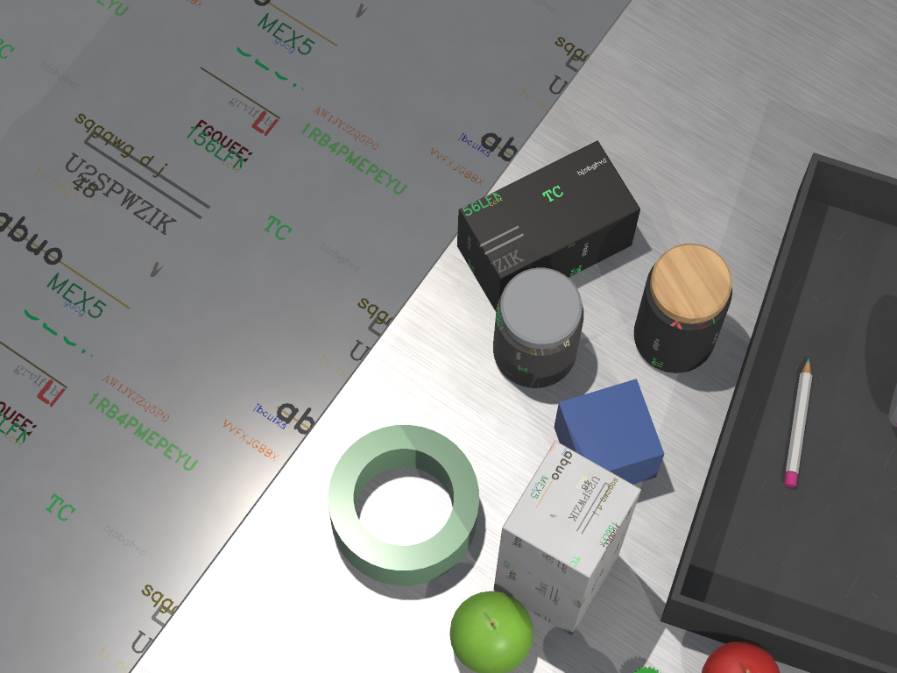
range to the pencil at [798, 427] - 5.7 feet.
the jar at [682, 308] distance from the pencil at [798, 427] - 0.5 feet.
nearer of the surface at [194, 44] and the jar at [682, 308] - The jar at [682, 308].
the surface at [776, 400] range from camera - 5.8 feet.
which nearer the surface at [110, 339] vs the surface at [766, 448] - The surface at [766, 448].
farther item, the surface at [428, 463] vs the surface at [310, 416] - The surface at [310, 416].
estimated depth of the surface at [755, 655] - 5.4 feet.
